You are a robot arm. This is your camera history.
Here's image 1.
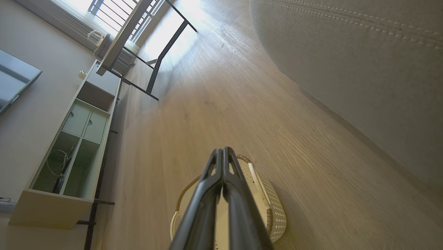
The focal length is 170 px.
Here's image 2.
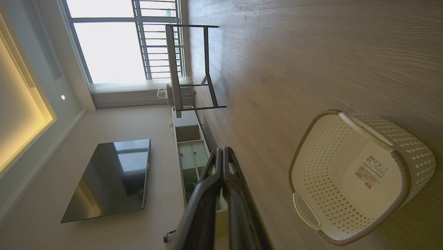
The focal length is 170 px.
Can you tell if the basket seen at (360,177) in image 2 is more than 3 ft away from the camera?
No.

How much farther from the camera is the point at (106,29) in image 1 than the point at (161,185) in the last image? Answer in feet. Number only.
3.1

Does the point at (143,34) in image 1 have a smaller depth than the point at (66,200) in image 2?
No.

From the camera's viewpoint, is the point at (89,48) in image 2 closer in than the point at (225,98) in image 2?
No.

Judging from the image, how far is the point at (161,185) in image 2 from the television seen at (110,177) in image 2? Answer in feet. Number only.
1.7

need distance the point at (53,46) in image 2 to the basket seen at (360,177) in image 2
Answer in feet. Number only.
13.2

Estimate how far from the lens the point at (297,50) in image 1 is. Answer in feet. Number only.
1.0

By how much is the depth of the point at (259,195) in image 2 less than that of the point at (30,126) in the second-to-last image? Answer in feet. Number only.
1.0

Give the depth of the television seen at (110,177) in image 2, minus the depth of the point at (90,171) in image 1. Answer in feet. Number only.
1.5

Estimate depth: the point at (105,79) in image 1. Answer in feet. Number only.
6.5

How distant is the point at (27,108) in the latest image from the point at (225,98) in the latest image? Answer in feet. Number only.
8.7

